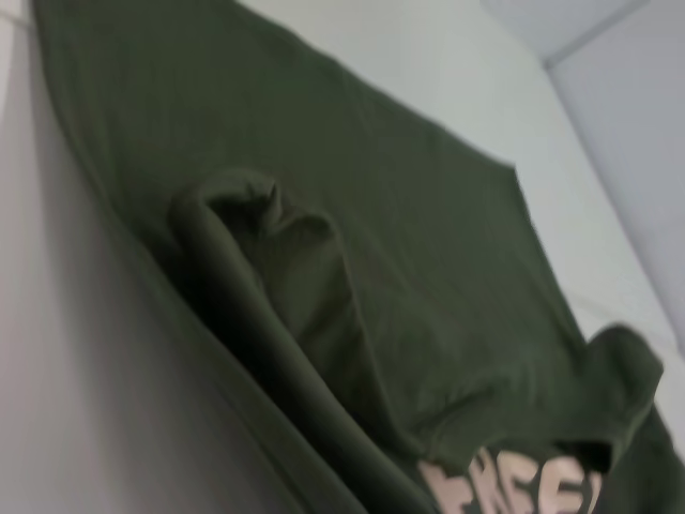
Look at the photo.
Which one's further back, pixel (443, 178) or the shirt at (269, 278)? Pixel (443, 178) is the more distant one.
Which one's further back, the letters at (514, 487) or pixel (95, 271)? The letters at (514, 487) is the more distant one.
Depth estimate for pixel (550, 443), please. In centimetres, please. The depth is 44.5 centimetres.
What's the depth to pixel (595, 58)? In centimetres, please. Estimated at 111.7 centimetres.
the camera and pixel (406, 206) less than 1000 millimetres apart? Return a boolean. true
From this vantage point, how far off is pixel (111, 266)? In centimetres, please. Maybe 25.6 centimetres.
